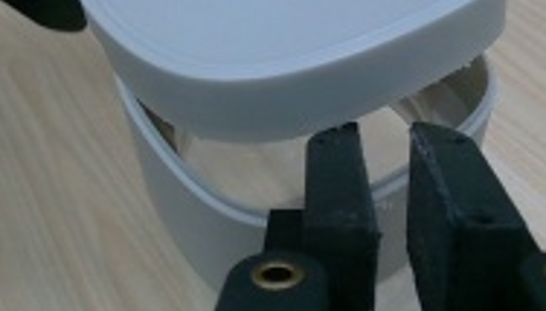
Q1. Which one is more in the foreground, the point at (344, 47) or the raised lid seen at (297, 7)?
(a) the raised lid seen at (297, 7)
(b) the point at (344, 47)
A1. b

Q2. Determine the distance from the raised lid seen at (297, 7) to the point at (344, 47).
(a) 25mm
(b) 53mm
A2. a

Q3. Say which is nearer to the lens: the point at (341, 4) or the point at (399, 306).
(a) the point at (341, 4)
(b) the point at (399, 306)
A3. a

